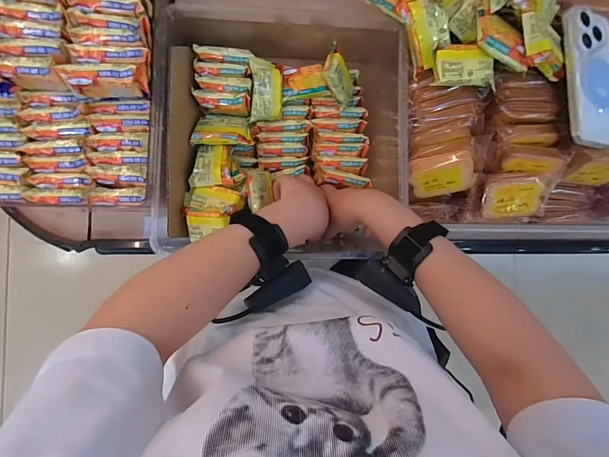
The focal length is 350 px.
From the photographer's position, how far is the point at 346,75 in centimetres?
48.1

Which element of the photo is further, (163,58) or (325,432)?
(163,58)

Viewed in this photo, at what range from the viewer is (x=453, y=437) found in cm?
20.8

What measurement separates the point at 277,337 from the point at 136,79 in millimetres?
306

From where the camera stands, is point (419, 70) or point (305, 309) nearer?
point (305, 309)

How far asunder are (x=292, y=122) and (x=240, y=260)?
27.5 centimetres

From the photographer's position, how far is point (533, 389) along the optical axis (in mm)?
271

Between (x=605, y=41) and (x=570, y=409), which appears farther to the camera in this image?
(x=605, y=41)

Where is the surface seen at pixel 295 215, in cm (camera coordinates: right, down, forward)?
(-1.0, -1.4, 36.8)

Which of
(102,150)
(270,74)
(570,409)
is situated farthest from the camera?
(270,74)

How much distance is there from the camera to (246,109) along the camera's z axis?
471mm

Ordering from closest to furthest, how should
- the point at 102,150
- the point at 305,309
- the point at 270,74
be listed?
the point at 305,309
the point at 102,150
the point at 270,74

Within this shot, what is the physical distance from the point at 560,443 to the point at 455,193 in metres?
0.30

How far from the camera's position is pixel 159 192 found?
0.40 metres

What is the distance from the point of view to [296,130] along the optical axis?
0.51 m

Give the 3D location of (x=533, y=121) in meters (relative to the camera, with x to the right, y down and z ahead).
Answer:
(0.280, -0.131, 0.412)

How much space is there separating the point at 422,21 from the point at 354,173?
0.694 ft

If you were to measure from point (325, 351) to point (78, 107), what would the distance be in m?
0.37

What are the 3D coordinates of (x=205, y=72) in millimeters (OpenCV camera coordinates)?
(-132, -209, 460)

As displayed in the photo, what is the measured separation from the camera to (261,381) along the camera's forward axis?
27.6 centimetres

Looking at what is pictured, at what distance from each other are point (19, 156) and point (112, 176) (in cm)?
9.9

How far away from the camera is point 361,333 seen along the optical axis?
0.29 m

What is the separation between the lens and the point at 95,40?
1.175 feet
